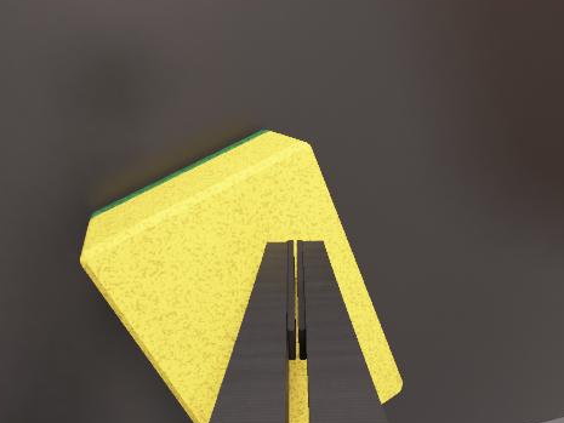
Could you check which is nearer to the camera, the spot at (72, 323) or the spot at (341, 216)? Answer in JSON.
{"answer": "spot at (72, 323)"}
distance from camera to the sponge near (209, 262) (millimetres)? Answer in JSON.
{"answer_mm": 127}
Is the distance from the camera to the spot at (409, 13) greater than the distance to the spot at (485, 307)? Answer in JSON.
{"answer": false}
